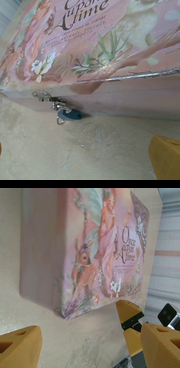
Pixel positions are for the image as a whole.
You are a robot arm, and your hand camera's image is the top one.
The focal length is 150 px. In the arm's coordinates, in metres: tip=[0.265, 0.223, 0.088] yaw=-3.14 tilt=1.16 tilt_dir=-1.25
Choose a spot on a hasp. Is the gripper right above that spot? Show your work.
Hasp: at (42, 95)
Where the gripper would land: (119, 158)
Gap right in the image ≈ -0.036 m
Gap up in the image ≈ 0.047 m
Image right, in the arm's axes = (cos(yaw), sin(yaw)) = (cos(-3.14), sin(-3.14)) = (-1.000, -0.002)
Image up, in the arm's axes = (-sin(yaw), cos(yaw)) = (0.002, -1.000)
Move = gap right × image right + gap up × image up = -0.036 × (-1.000, -0.002) + 0.047 × (0.002, -1.000) = (0.036, -0.047) m
New position = tip + move = (0.265, 0.223) + (0.036, -0.047) = (0.301, 0.176) m
Length of the move = √(0.036² + (-0.047)²) = 0.059 m
Lined up (within 0.02 m)? 0.059 ≥ 0.02, so no
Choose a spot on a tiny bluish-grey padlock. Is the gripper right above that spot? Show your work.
Tiny bluish-grey padlock: at (73, 114)
Where the gripper would land: (119, 158)
Gap right in the image ≈ -0.040 m
Gap up in the image ≈ 0.048 m
Image right, in the arm's axes = (cos(yaw), sin(yaw)) = (cos(-3.14), sin(-3.14)) = (-1.000, -0.002)
Image up, in the arm's axes = (-sin(yaw), cos(yaw)) = (0.002, -1.000)
Move = gap right × image right + gap up × image up = -0.040 × (-1.000, -0.002) + 0.048 × (0.002, -1.000) = (0.040, -0.048) m
New position = tip + move = (0.265, 0.223) + (0.040, -0.048) = (0.305, 0.175) m
Length of the move = √(0.040² + (-0.048)²) = 0.062 m
Lined up (within 0.02 m)? 0.062 ≥ 0.02, so no
